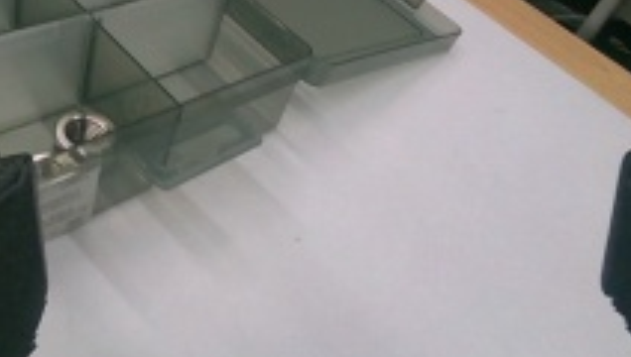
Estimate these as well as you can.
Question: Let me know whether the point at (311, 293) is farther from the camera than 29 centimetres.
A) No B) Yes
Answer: A) No

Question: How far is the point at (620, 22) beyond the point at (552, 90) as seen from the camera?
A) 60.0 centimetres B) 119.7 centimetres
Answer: B) 119.7 centimetres

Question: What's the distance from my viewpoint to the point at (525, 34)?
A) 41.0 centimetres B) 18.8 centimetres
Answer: A) 41.0 centimetres

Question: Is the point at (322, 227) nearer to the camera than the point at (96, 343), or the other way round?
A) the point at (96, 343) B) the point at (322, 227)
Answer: A) the point at (96, 343)

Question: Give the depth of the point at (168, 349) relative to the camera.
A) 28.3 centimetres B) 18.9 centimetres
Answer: B) 18.9 centimetres

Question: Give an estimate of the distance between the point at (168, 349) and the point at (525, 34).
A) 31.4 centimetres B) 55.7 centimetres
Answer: A) 31.4 centimetres

